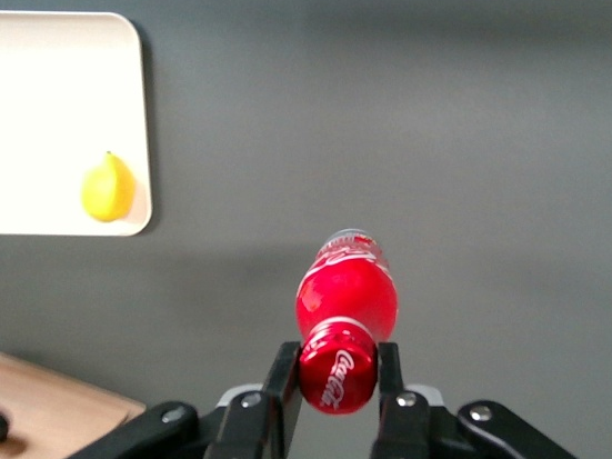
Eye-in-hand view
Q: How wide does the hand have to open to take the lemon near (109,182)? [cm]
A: 7.2 centimetres
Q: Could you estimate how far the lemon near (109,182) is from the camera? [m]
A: 0.514 metres
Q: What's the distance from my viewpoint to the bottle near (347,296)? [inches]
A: 7.2 inches
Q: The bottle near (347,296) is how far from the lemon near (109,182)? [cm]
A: 45.1 centimetres
